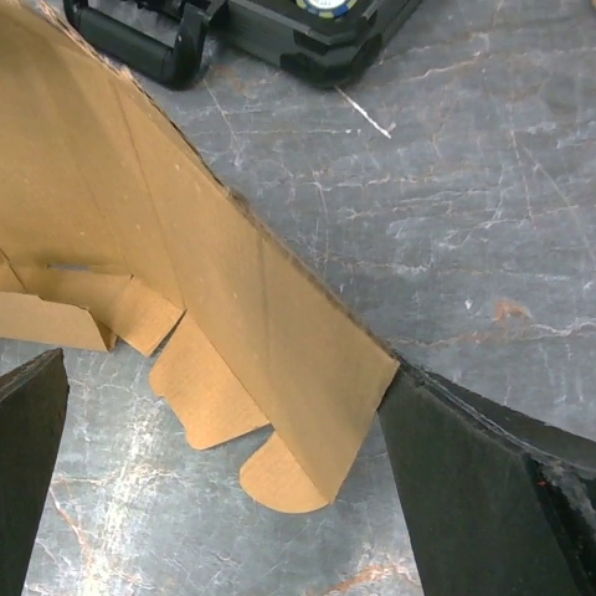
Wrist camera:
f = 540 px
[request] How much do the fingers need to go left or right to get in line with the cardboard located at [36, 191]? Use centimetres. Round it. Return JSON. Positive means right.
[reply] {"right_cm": -10}
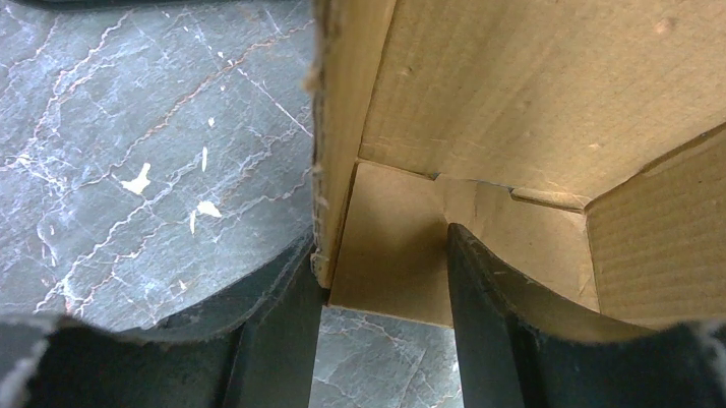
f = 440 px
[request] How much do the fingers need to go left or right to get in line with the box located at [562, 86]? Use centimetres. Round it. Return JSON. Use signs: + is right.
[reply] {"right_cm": 4}
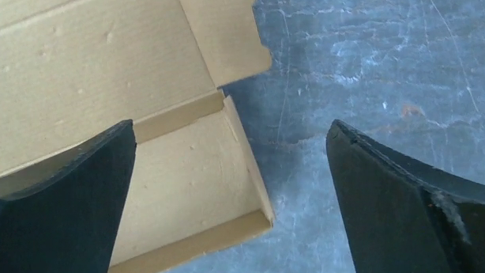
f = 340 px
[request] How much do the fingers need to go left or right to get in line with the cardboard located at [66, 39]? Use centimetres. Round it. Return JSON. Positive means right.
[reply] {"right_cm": -9}
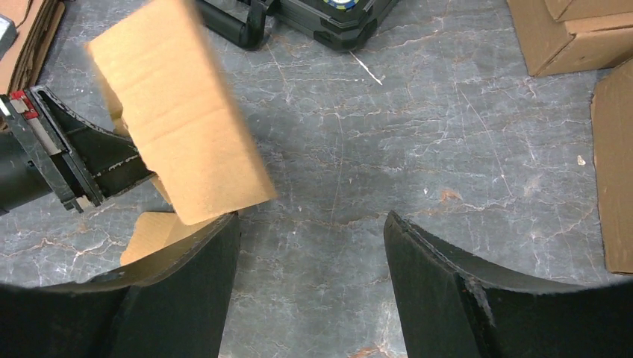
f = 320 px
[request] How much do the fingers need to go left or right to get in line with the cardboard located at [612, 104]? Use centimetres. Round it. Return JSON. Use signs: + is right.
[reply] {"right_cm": 27}
